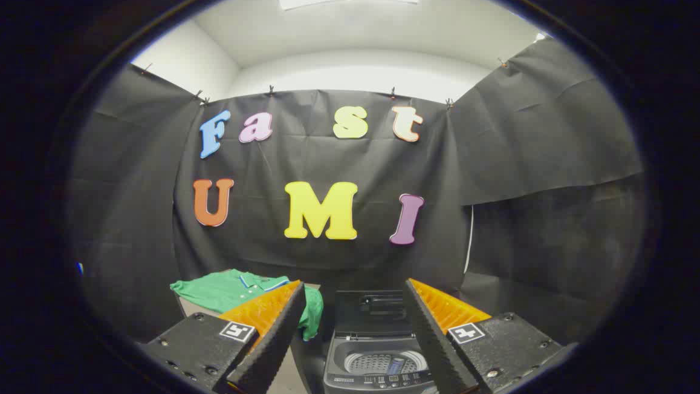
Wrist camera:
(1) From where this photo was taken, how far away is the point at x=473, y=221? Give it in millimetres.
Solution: approx. 892 millimetres
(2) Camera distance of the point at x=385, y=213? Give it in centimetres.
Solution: approx. 94.5 centimetres
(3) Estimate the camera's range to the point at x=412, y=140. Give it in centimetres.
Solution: approx. 97.6 centimetres
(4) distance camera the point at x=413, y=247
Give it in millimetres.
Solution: approx. 941 millimetres
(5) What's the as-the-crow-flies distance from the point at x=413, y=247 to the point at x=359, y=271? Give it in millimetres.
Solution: approx. 313 millimetres
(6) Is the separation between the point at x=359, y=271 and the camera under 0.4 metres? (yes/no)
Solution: no
